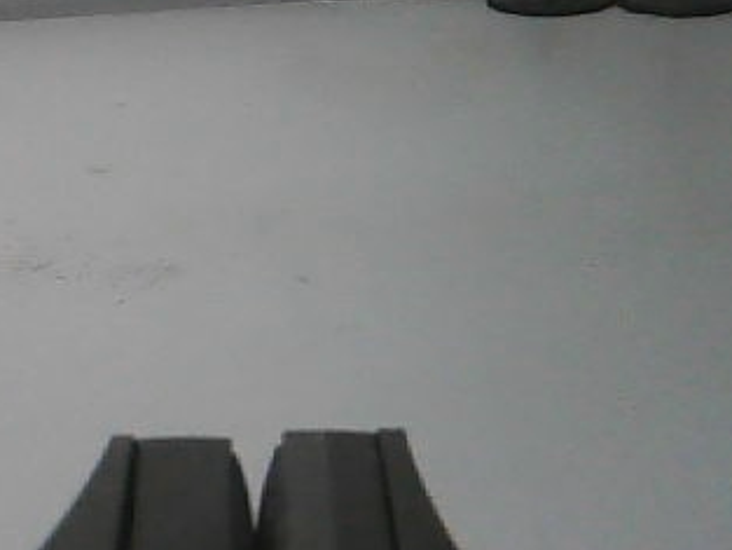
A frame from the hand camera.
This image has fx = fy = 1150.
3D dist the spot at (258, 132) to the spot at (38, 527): 144 centimeters.
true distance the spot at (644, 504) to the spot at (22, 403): 88 centimeters.
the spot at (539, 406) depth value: 170 centimeters.
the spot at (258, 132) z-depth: 271 centimeters.
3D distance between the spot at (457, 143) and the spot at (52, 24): 164 centimeters.
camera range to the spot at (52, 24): 361 centimeters.
